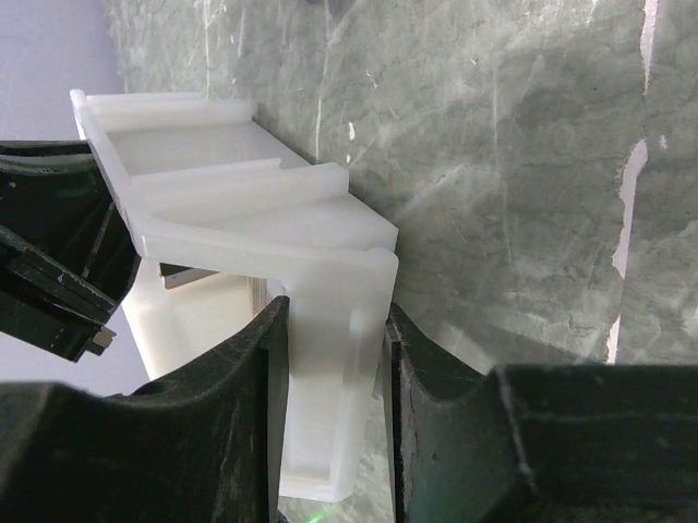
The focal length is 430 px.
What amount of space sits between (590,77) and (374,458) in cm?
19.3

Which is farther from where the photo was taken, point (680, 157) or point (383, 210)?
point (383, 210)

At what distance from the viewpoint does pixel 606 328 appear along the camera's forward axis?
0.106 meters

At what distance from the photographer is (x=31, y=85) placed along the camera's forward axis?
43.1 cm

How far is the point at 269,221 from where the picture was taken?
0.136m

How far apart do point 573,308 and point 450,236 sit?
0.043 metres

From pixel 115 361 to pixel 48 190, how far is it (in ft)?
1.511

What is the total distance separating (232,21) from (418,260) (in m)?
0.166

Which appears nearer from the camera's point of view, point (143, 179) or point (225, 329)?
point (143, 179)

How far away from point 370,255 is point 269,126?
0.424 feet

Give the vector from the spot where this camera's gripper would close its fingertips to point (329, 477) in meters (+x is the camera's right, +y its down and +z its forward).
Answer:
(-0.007, 0.066, 0.012)

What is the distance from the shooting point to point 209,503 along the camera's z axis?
0.068m

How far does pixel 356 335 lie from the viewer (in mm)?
129

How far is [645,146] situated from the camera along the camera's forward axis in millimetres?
90

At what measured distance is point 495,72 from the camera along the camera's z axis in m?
0.113

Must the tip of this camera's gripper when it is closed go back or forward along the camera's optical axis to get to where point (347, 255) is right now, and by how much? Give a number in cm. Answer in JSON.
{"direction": "back", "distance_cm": 3.4}

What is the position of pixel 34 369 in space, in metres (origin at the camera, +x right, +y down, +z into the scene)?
(-0.366, 0.126, 0.480)

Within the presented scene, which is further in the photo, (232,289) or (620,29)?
(232,289)

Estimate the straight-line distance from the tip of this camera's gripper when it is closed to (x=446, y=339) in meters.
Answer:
0.037

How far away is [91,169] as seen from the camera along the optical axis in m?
0.155

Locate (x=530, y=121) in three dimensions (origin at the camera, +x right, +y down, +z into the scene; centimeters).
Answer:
(4.4, -3.5, 10.8)

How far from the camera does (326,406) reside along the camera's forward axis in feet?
0.476

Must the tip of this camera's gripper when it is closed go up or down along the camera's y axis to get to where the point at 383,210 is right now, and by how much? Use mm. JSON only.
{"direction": "up", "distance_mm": 35}

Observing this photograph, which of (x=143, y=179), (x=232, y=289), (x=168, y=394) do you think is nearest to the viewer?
(x=168, y=394)

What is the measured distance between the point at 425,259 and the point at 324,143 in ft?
0.231

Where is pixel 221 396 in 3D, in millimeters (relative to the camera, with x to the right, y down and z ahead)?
(-22, 23, 70)

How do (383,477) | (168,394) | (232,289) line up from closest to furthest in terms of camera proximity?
(168,394)
(383,477)
(232,289)
